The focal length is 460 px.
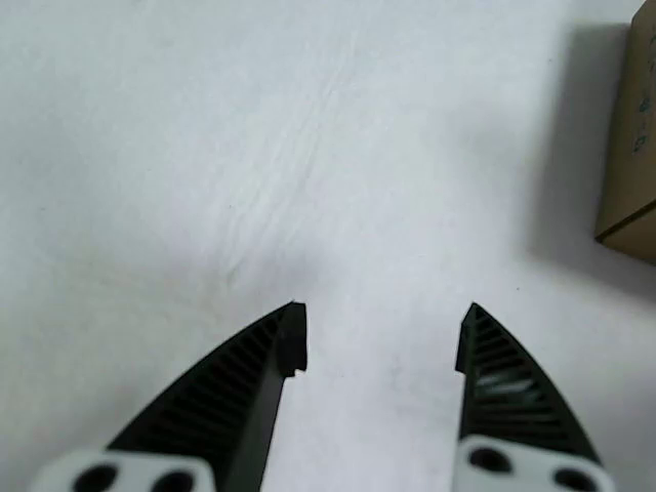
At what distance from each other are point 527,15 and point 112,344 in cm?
26.4

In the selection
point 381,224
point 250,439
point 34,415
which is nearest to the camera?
point 250,439

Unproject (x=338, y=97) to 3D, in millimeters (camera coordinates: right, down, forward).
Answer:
(5, -71, 221)

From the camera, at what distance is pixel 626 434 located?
17.6 cm

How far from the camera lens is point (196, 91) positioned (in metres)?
0.214

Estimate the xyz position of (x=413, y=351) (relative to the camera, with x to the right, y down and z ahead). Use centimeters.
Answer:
(3.3, 4.1, 17.9)

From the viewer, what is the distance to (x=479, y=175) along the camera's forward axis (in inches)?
8.38

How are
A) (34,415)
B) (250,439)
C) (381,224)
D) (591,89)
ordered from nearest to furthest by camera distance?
(250,439), (34,415), (381,224), (591,89)

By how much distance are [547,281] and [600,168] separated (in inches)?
2.70

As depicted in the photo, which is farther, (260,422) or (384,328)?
(384,328)

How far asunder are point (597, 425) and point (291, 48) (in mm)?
212

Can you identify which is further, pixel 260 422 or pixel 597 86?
pixel 597 86

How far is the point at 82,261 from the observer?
0.178m

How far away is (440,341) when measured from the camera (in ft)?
0.594

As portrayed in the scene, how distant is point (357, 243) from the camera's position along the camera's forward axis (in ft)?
0.634

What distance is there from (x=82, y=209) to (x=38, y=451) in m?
0.089

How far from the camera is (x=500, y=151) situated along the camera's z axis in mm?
219

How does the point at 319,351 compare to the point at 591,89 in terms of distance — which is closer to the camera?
the point at 319,351

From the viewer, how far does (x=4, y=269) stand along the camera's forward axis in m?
0.174

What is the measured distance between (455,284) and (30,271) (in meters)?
0.166

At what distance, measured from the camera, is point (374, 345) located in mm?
178

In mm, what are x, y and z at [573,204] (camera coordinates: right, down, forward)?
(112, -19, 213)

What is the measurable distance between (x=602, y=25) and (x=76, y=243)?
0.958ft
